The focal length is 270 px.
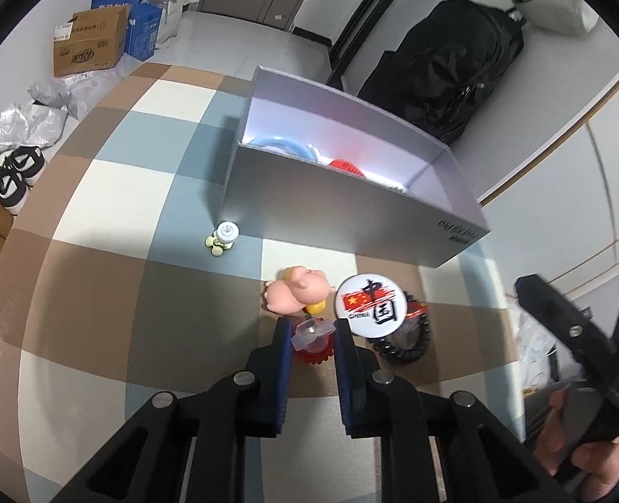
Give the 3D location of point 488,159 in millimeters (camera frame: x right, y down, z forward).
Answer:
(332, -175, 396)

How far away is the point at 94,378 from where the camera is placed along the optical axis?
0.262 ft

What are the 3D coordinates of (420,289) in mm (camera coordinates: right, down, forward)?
(86, 29, 193)

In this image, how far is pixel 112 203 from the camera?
123 millimetres

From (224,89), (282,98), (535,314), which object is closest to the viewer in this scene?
(535,314)

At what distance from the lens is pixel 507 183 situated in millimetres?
371

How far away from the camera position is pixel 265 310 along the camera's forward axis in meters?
0.135

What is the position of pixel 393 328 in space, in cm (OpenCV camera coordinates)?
(4.8, 4.3, 14.1)

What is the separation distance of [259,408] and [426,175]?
0.243 metres

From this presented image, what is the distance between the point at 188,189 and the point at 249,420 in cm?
13.6

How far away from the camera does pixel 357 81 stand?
3.524 ft

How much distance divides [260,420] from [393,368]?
11.1 centimetres

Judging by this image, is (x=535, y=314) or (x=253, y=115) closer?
(x=535, y=314)

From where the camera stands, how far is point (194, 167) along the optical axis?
6.34 inches

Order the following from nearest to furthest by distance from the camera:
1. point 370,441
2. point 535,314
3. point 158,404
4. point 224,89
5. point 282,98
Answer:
point 158,404, point 535,314, point 370,441, point 282,98, point 224,89

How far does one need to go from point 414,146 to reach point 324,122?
0.277 feet

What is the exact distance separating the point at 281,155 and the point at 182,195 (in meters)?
0.077

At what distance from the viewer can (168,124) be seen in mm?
169

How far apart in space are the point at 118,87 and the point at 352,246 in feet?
0.833

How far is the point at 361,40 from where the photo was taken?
0.733 m

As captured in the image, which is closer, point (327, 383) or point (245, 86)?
point (327, 383)

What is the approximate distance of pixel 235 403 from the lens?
6.4 cm
